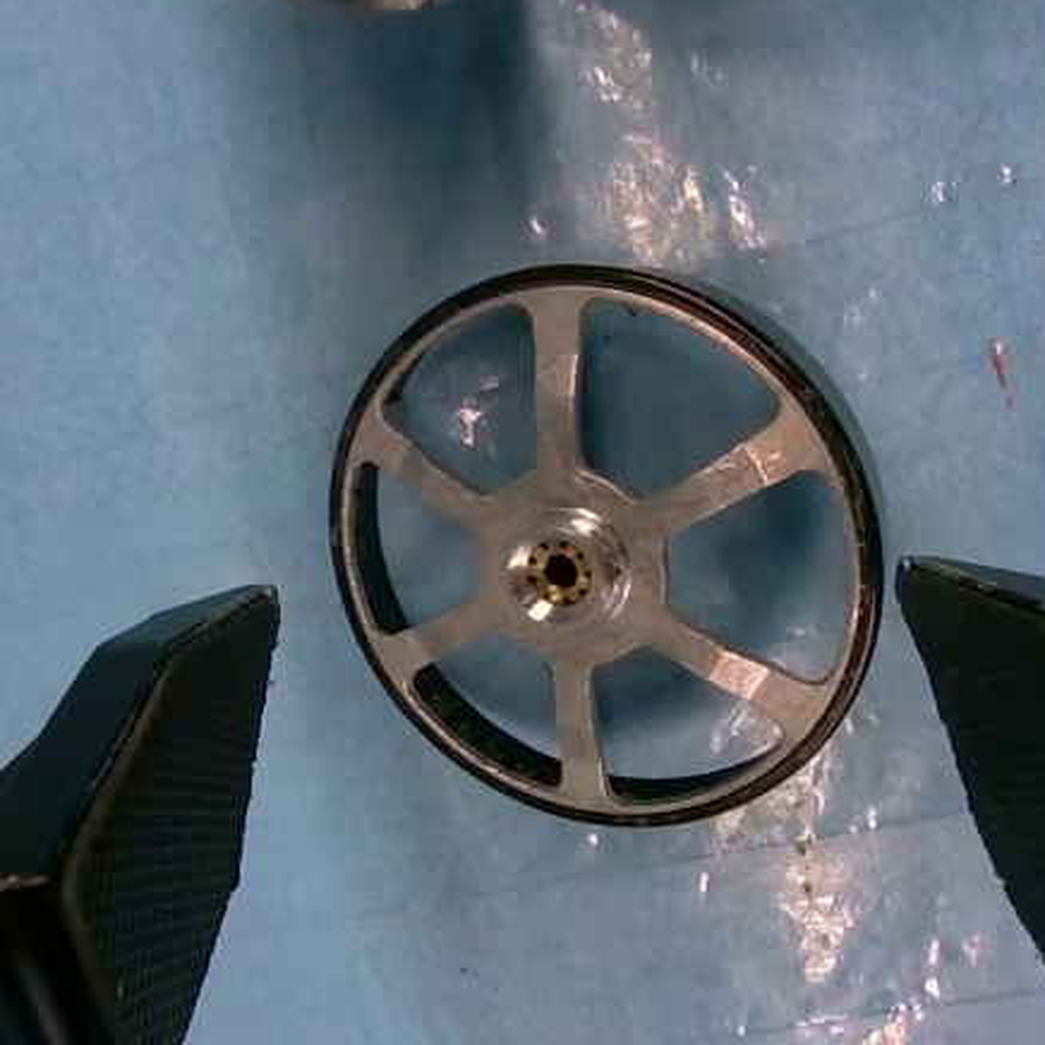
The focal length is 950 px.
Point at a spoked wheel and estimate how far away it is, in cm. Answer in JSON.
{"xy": [571, 547], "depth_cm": 13.3}
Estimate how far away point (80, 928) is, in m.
0.06
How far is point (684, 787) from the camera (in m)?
0.15
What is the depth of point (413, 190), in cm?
15.6
